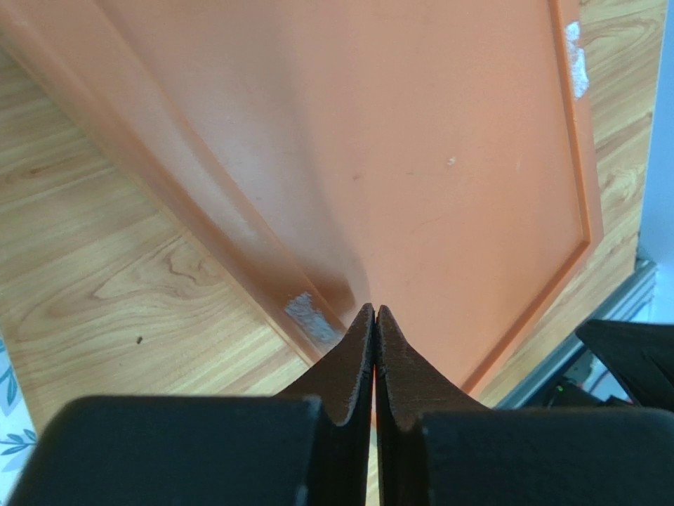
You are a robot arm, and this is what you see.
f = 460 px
The distance between the lens and the spot at (192, 361) is 11.6 inches.
The spot at (635, 381) appears at a camera distance of 9.7 inches.
The spot at (550, 397) appears at a camera distance of 24.2 inches.
The segment joining the spot at (53, 385) and the spot at (192, 361) has a length of 2.9 inches.
The actual distance between the spot at (84, 280) and the spot at (550, 397) is close to 23.6 inches.
